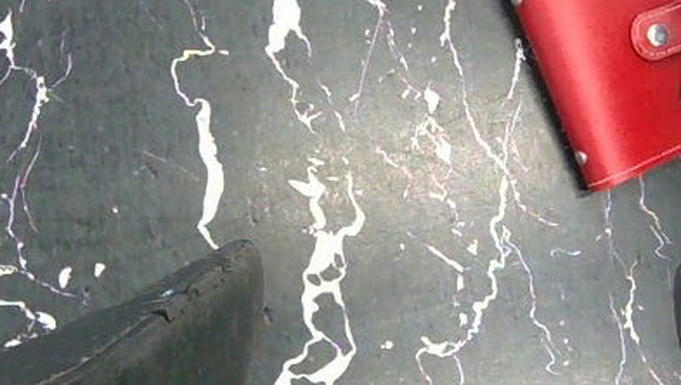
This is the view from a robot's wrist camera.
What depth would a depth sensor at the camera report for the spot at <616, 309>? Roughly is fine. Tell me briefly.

31 centimetres, roughly.

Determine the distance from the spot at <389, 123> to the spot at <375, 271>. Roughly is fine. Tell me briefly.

~6 centimetres

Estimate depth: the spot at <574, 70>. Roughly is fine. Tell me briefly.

Somewhere near 30 centimetres.

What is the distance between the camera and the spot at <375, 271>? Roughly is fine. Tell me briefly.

Approximately 30 centimetres.

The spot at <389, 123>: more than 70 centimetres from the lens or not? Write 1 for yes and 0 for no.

0

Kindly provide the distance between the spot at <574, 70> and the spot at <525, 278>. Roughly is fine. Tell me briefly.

Straight line: 9 centimetres.

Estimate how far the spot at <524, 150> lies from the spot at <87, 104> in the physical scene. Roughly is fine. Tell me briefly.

About 17 centimetres apart.

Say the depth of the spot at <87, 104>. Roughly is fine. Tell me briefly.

I'd estimate 30 centimetres.

